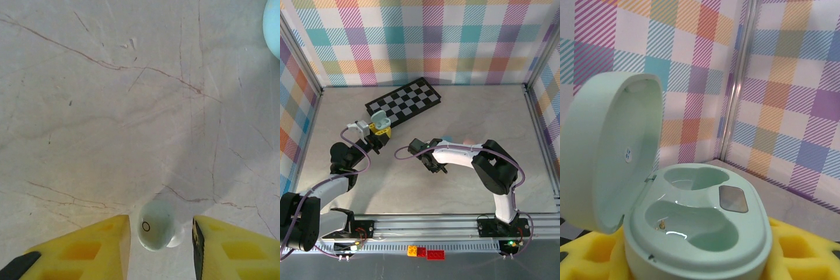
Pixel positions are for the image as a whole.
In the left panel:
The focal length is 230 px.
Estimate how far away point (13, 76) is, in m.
0.070
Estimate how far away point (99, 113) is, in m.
0.084
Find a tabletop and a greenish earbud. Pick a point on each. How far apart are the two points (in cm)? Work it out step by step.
Tabletop: at (90, 116), depth ~ 8.3 cm
Greenish earbud: at (153, 229), depth ~ 9.8 cm
Difference in the image plane ~ 5.2 cm
Depth difference = 9.8 - 8.3 = 1.5 cm
Straight-line distance = sqrt(difference in the image plane**2 + depth difference**2) = sqrt(5.2**2 + 1.5**2) = 5.4 cm
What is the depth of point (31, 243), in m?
0.086
